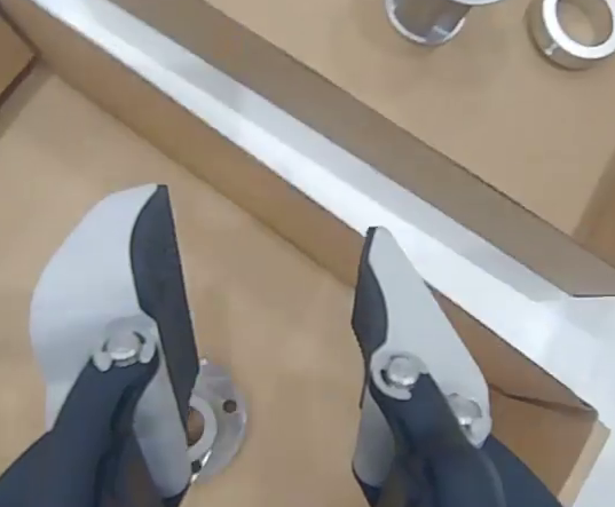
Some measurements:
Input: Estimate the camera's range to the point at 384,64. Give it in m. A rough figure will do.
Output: 0.30 m
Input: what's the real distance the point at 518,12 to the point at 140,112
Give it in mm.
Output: 221 mm
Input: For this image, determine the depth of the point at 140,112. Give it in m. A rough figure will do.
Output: 0.24 m
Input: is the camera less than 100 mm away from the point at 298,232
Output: No
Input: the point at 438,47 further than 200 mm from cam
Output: Yes
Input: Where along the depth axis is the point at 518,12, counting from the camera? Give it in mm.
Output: 316 mm
